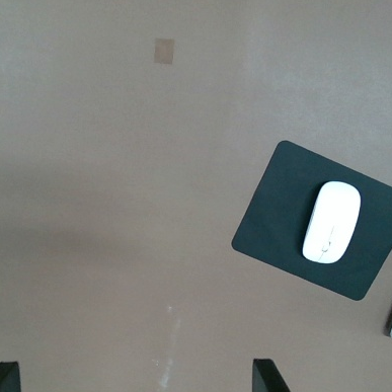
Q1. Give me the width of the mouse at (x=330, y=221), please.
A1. 6.0 centimetres

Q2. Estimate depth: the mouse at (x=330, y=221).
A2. 50.8 centimetres

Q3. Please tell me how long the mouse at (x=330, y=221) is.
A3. 10.9 centimetres

